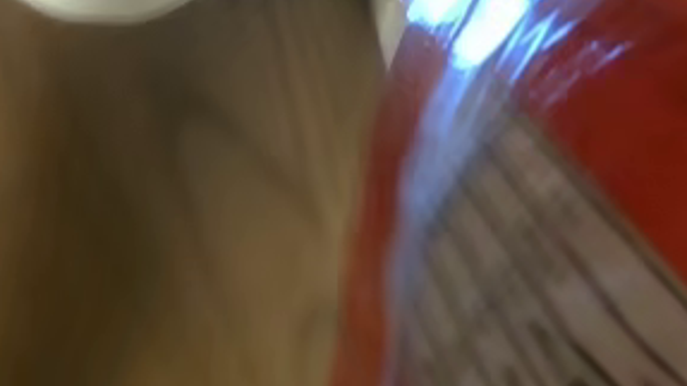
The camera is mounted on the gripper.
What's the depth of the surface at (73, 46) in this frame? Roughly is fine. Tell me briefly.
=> In camera coordinates, the surface at (73, 46) has a depth of 0.29 m.
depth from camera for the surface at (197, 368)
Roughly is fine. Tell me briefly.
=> The range from the camera to the surface at (197, 368) is 0.35 m.
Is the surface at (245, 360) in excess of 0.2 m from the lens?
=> yes
